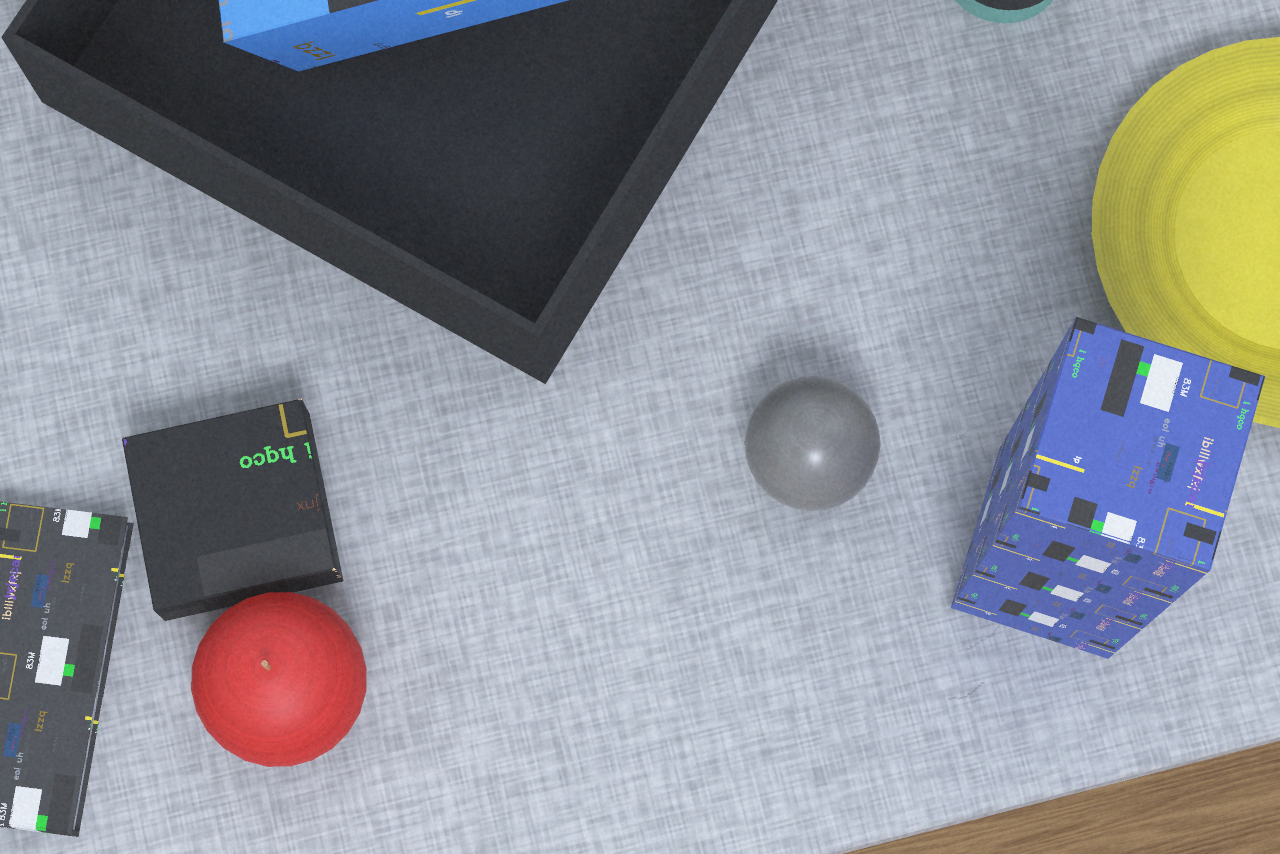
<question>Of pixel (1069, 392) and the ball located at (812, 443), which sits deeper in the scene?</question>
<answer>the ball located at (812, 443)</answer>
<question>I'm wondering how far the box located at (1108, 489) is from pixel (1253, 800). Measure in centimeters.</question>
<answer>103.7 cm</answer>
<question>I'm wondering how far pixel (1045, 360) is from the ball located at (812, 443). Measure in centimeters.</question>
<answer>13.0 cm</answer>
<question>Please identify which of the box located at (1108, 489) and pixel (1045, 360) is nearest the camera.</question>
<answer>the box located at (1108, 489)</answer>
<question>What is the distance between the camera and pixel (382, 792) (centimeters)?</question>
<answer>107.3 cm</answer>
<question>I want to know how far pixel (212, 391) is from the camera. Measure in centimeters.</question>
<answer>111.5 cm</answer>
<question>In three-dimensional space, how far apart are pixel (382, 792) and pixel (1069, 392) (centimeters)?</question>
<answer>34.9 cm</answer>
